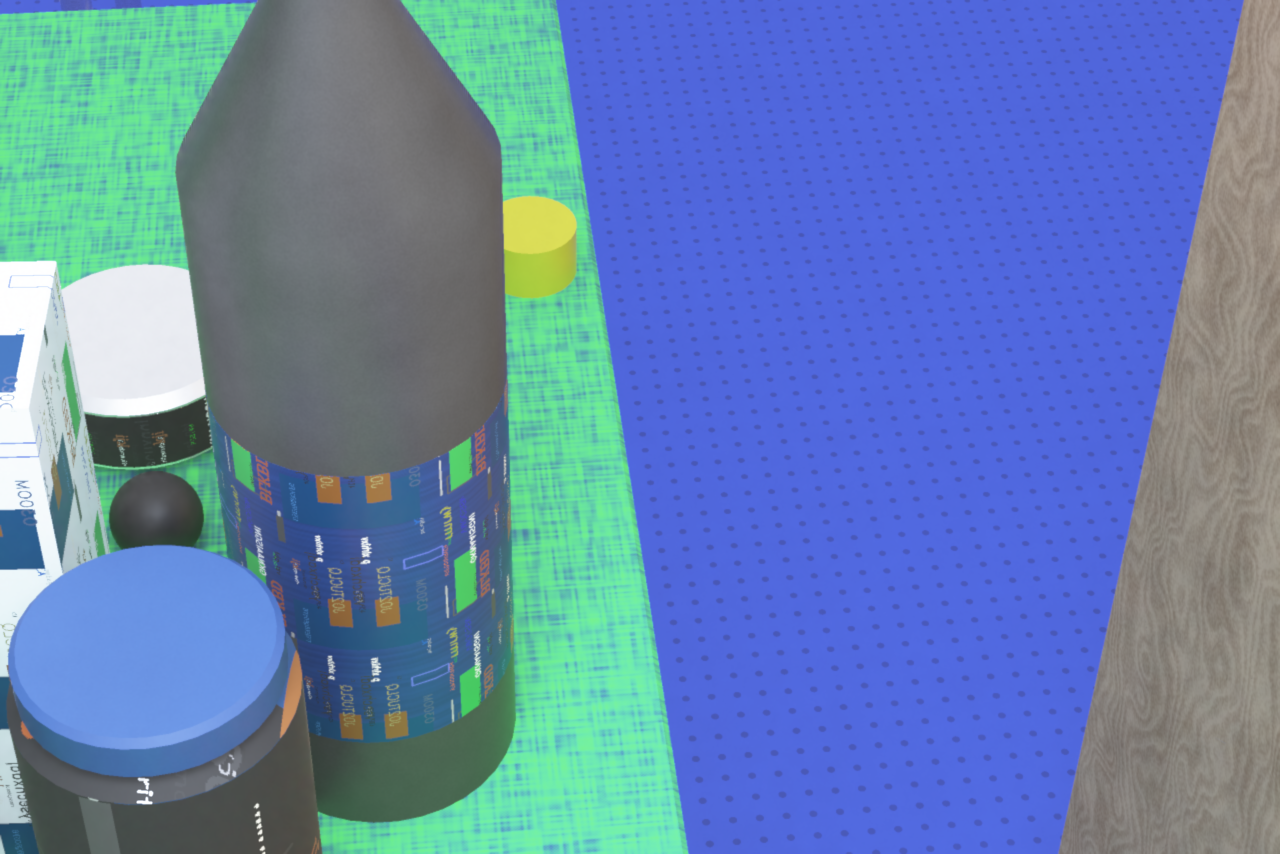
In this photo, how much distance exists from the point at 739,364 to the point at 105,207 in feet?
4.56

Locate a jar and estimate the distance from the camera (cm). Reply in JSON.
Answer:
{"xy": [161, 711], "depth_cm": 62.8}

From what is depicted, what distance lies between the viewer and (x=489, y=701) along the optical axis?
2.570ft

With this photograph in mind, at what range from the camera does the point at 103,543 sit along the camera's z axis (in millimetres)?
755

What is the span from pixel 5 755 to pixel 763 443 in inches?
62.61

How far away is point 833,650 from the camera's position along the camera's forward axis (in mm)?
2108

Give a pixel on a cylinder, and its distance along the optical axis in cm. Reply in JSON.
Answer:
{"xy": [538, 246], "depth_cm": 97.4}

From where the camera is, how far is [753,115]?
2.68 meters

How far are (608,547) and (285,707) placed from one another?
0.25 meters

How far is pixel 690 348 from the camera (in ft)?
7.85

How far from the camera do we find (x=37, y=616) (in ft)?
2.14

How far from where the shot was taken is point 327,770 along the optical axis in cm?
77.8

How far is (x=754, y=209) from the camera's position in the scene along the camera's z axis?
2.56 m

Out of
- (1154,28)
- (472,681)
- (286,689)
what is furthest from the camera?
(1154,28)

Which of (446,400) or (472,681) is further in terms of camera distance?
(472,681)

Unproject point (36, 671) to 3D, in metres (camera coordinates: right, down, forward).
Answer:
(-0.156, 0.063, 0.637)

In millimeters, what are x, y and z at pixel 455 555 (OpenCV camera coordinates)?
(-54, 38, 725)

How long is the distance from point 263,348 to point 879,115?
207.7 cm

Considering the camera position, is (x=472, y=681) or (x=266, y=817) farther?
(x=472, y=681)
